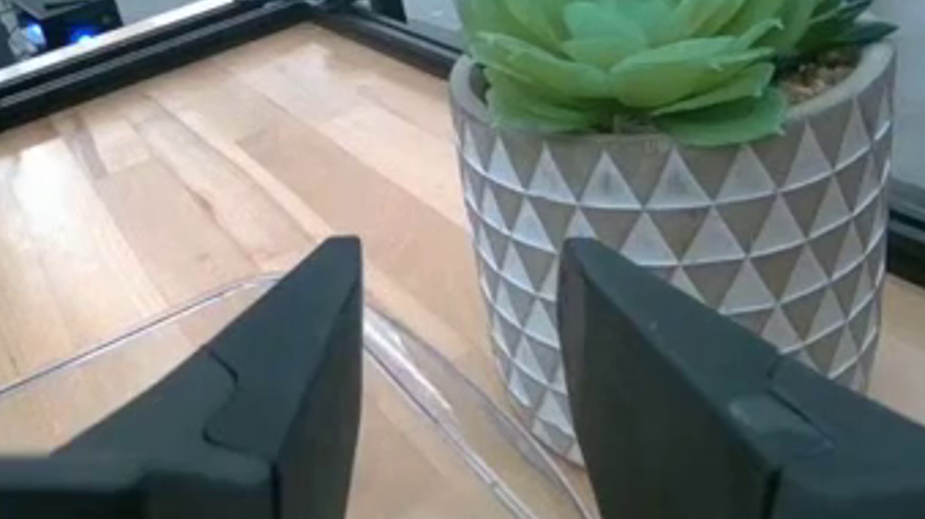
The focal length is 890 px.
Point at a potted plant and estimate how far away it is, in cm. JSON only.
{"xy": [669, 80], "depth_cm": 21.0}
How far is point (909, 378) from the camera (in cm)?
29.8
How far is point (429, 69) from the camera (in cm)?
65.3
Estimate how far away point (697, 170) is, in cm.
22.3
